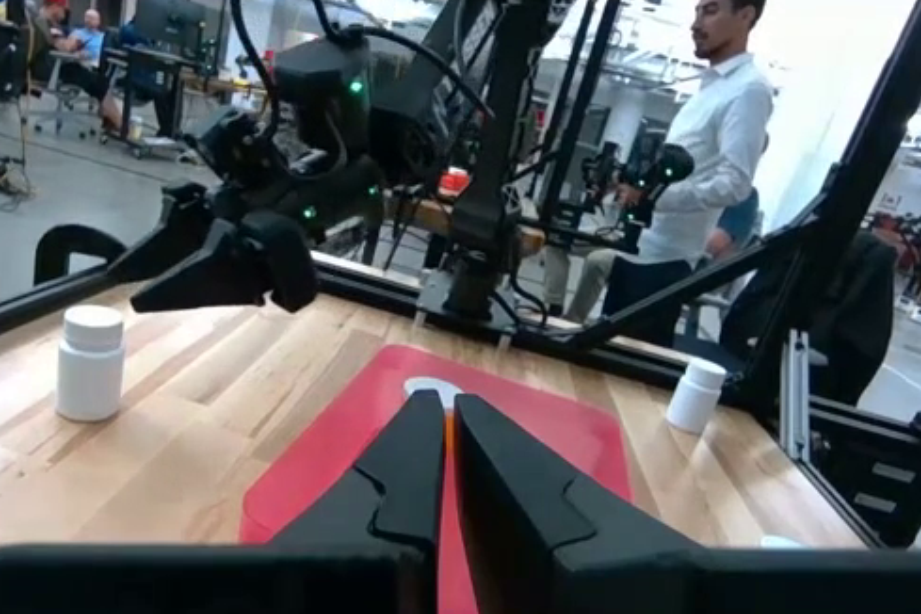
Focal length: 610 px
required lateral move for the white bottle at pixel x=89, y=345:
Left.
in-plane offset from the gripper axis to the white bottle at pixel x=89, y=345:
Left 21.0 centimeters / down 9.3 centimeters.
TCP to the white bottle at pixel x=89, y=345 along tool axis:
26.5 centimeters.
